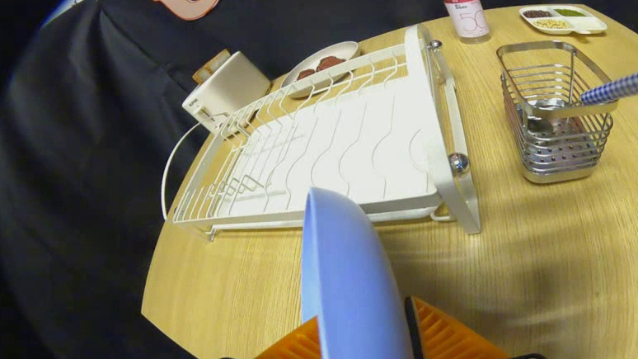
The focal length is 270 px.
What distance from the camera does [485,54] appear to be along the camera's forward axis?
30.0 centimetres

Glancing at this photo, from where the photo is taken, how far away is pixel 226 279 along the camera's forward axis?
346mm

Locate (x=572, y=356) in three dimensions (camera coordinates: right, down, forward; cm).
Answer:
(16.2, 14.1, 7.8)

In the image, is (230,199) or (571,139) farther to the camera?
(230,199)

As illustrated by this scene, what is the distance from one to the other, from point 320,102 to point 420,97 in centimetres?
31.8

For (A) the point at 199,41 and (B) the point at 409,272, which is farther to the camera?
(A) the point at 199,41

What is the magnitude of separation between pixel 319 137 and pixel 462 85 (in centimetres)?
21.3

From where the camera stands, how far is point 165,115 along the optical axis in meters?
0.897

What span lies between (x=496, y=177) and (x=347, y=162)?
17.0cm

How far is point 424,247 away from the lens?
0.694 ft

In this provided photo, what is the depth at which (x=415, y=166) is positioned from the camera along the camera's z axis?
25.7 cm

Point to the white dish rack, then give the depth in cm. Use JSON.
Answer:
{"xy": [337, 148], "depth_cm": 34.3}

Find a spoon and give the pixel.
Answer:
[605, 95]

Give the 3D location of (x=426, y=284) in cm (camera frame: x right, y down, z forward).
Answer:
(8.4, 9.8, 19.1)

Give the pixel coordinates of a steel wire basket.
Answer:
(558, 120)

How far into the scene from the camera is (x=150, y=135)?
87.8cm

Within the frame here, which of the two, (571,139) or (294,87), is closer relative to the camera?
(571,139)

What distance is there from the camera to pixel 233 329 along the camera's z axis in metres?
0.282

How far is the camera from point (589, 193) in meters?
0.136

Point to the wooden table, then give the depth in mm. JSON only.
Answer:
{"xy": [584, 257], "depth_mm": 116}

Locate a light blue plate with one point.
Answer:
(353, 314)

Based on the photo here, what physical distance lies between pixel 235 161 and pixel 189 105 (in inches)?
7.83
